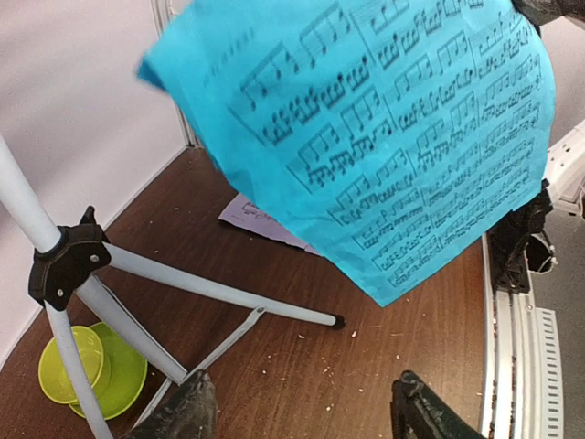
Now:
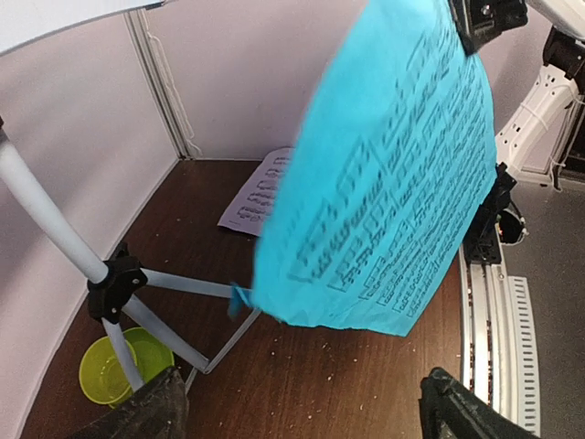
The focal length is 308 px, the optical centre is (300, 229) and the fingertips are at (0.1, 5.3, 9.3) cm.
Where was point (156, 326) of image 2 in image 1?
[122, 322]
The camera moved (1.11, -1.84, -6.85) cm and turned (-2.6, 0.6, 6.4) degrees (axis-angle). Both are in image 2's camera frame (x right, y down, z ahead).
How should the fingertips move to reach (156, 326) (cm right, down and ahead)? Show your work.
In image 1: (122, 322)
Lens distortion: too large to triangulate
Depth: about 27.5 cm
Right of the camera: about -14.4 cm
Down from the camera: about 9.7 cm
From the fingertips = (right, down, depth) - fingertips = (-14.4, 9.7, 27.5) - (0.1, 5.3, 9.3) = (-14.5, 4.4, 18.2) cm
If I closed now, would that point be between the fingertips? no
